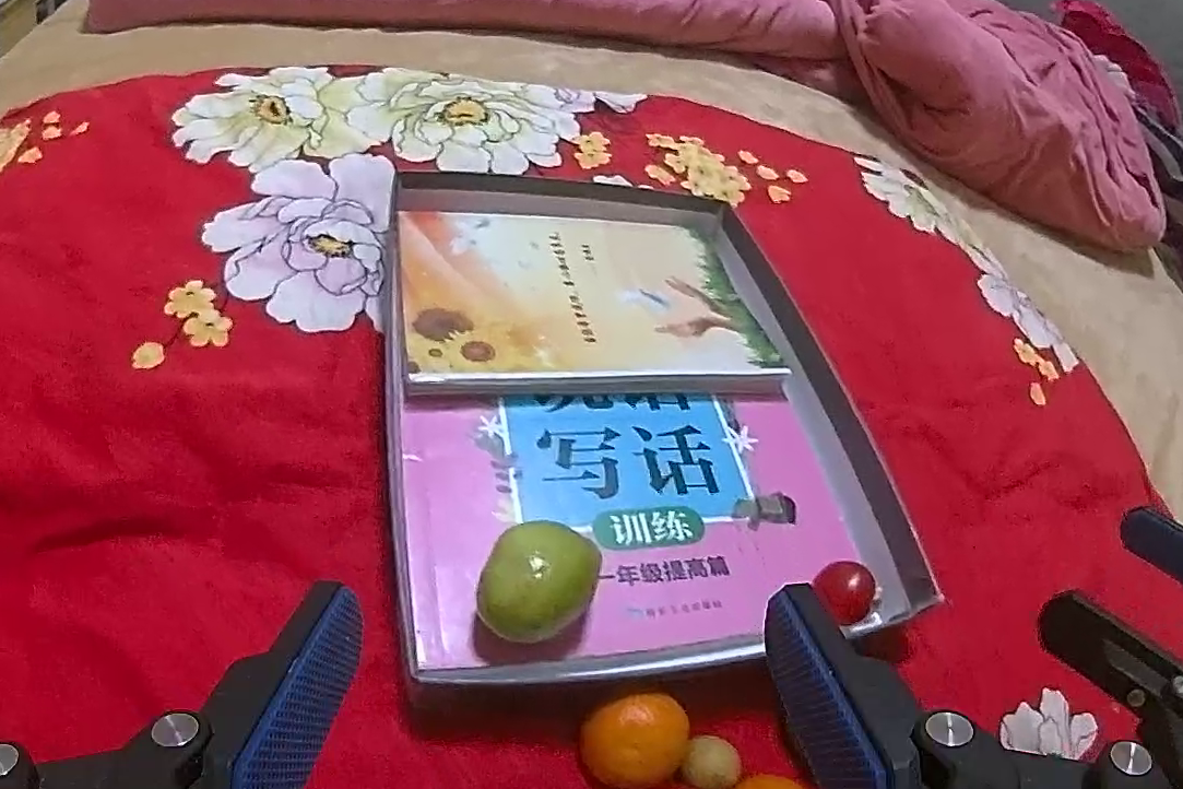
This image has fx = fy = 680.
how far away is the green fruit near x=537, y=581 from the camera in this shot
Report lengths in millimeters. 224 mm
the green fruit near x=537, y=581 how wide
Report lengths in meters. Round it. 0.04 m
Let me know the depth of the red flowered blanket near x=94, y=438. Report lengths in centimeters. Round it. 25 cm
